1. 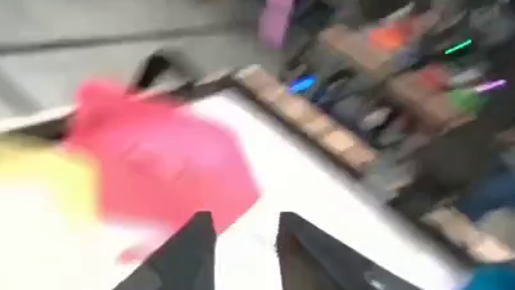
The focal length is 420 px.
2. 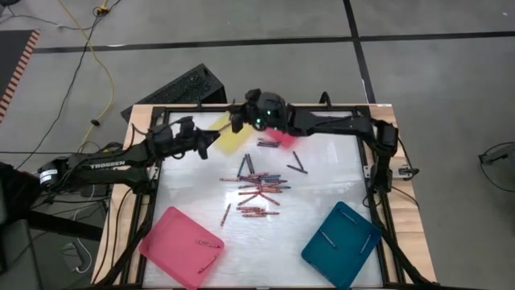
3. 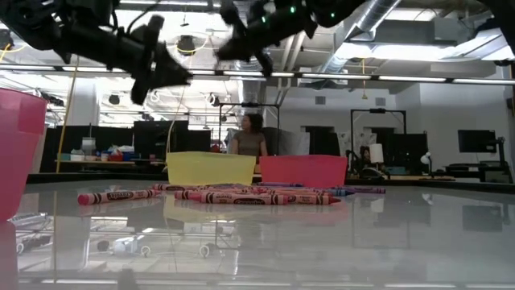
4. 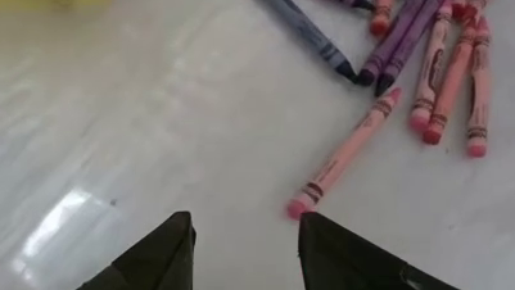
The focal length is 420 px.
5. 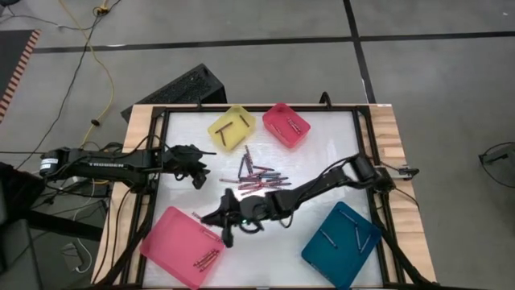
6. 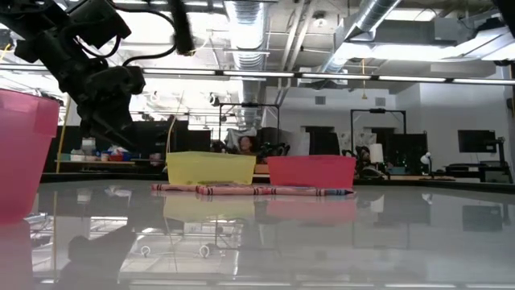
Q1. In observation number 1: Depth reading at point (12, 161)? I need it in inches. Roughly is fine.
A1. 11 inches

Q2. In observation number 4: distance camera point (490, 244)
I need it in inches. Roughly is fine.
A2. 9 inches

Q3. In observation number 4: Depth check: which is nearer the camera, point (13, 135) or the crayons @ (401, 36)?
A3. point (13, 135)

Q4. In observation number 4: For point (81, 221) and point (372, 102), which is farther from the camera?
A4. point (372, 102)

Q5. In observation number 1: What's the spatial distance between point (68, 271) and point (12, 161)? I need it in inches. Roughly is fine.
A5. 4 inches

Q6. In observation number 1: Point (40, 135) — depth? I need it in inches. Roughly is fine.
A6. 14 inches

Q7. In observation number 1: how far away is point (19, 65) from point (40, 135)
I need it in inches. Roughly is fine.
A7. 68 inches

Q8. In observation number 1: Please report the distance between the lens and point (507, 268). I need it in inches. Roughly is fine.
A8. 23 inches

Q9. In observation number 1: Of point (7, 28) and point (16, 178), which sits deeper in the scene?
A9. point (7, 28)

